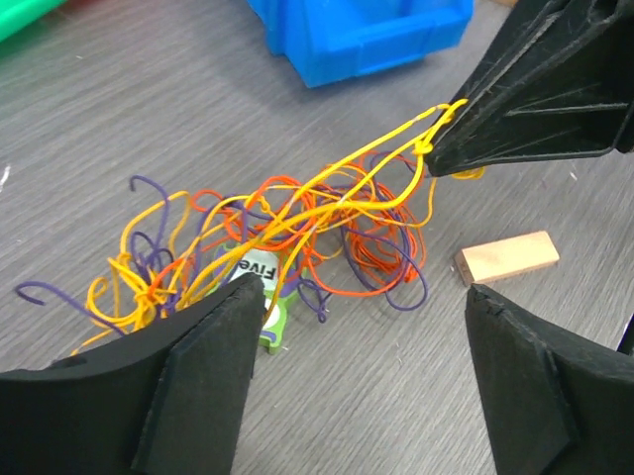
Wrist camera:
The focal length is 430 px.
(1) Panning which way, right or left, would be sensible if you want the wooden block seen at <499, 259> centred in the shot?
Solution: right
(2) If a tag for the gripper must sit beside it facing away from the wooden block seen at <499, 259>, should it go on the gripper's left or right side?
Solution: left
